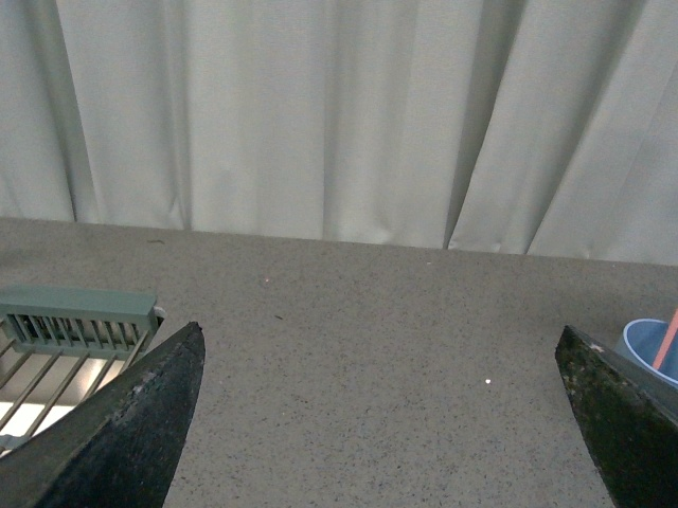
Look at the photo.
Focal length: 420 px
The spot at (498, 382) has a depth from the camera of 45.0 centimeters.
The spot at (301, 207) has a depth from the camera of 63.2 centimeters.
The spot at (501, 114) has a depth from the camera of 53.1 centimeters.
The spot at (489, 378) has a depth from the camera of 45.4 centimeters.
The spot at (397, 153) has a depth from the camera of 58.0 centimeters.
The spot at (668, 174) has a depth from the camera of 58.6 centimeters.
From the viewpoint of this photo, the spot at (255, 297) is 54.1 centimeters away.
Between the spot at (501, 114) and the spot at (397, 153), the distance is 13.9 centimeters.
